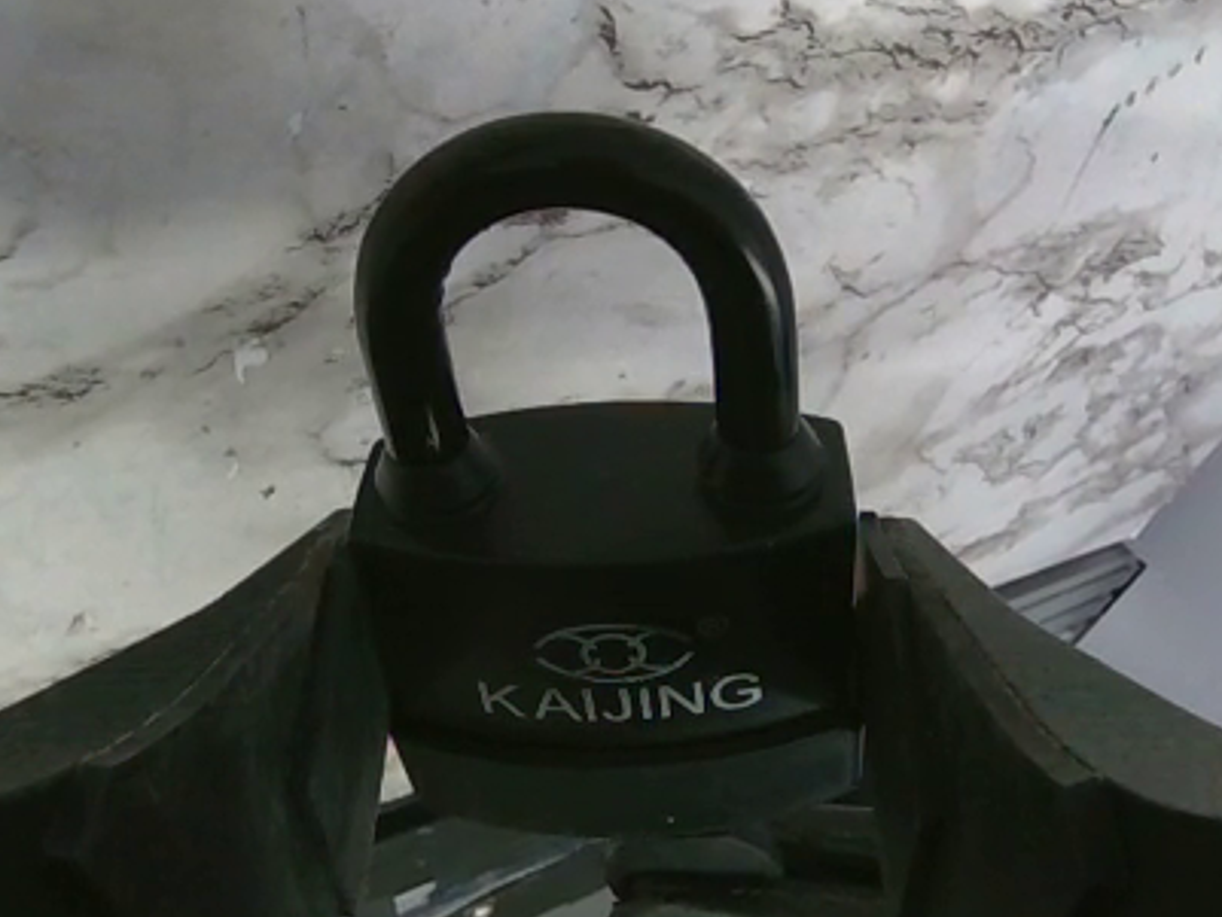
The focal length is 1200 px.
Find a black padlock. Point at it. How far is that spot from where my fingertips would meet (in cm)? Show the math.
Where the fingertips would meet: at (629, 538), depth ≈ 14.9 cm
Black padlock: at (607, 586), depth ≈ 11.7 cm
Ahead = object depth - fingertip depth = 11.7 - 14.9 = -3.2 cm
Right of the fingertips ≈ -0.1 cm
Down from the fingertips ≈ 0.1 cm
Straight-line distance = √(ahead² + right² + down²) = √((-3.2)² + (-0.1)² + 0.1²) = 3.2 cm
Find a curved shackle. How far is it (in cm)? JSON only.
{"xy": [540, 159], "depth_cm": 10.1}
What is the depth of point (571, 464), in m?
0.129
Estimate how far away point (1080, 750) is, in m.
0.075
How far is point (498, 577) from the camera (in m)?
0.118
